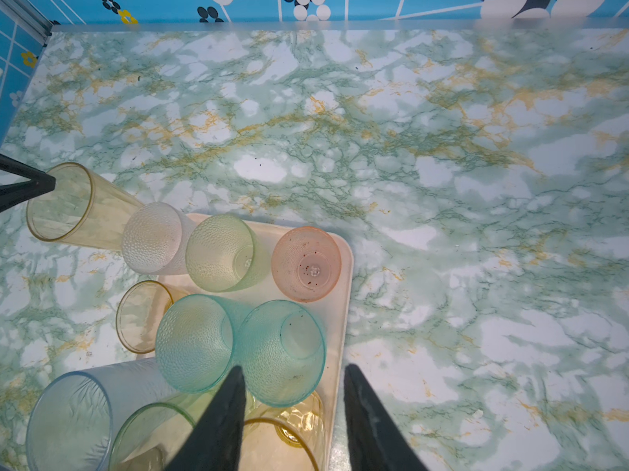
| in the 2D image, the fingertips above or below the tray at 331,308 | Below. |
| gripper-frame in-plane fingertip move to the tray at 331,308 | Right: 5.1 cm / down: 14.5 cm. |
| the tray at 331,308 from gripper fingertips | 24.6 cm. |
